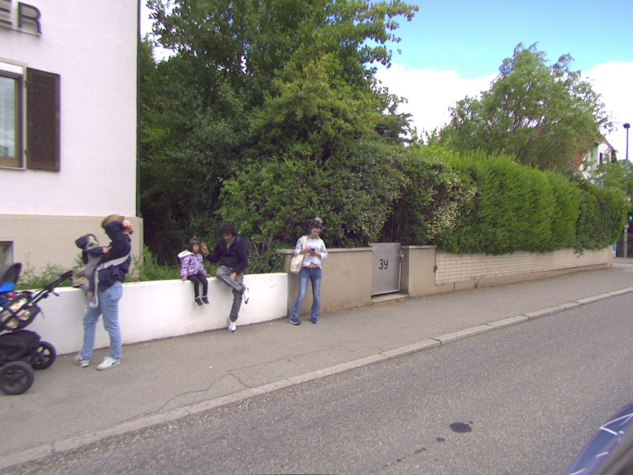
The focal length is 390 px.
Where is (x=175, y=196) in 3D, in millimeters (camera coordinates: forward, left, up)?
(10103, 3699, 1029)

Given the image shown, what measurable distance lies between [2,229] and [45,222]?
0.60 m

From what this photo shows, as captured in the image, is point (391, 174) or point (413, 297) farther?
point (413, 297)

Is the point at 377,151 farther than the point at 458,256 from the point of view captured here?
No

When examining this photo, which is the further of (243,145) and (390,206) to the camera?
(390,206)

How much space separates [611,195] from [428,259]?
38.4 ft

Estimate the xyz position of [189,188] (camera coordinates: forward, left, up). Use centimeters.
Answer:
(801, 263, 99)

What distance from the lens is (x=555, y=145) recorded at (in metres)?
15.0

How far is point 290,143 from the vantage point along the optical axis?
265 inches

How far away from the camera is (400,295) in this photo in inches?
321

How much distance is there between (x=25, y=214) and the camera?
6.29m

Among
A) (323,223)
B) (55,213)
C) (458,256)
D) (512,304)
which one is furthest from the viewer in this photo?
(458,256)

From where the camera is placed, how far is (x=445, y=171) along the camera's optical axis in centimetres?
837

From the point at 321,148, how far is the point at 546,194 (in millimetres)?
8088

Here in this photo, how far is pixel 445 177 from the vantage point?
837cm

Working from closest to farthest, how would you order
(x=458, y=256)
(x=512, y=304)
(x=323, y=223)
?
(x=323, y=223) < (x=512, y=304) < (x=458, y=256)

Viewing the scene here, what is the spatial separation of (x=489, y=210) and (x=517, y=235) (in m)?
1.85

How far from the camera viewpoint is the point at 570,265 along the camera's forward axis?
1466cm

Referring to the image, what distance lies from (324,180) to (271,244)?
1350 millimetres

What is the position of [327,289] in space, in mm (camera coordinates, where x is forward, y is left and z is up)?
(6789, -181, -861)

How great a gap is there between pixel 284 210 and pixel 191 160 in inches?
106

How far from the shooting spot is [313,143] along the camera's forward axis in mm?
6394

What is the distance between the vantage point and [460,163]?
910cm
